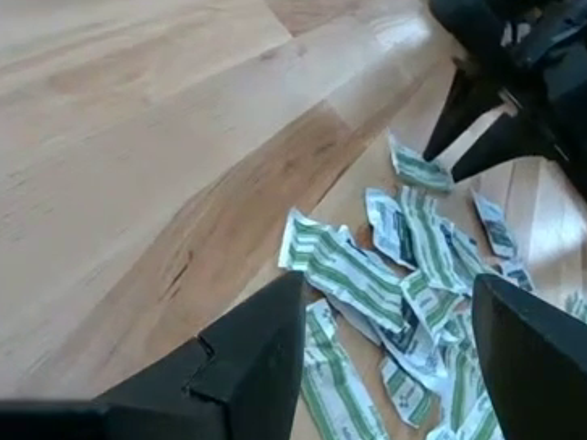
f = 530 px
- Robot, how far forward along the gripper's pointing direction is the green-striped packet near (409, 397) from your fingertips? Report lengths in centimetres.
- 11.8 centimetres
- lateral delta fingertips to the green-striped packet near (409, 397)
Report lengths in centimetres.
- right 2.4 centimetres
- Wrist camera view: which way, up or down, to aim the gripper at the green-striped packet near (409, 397)?
- down
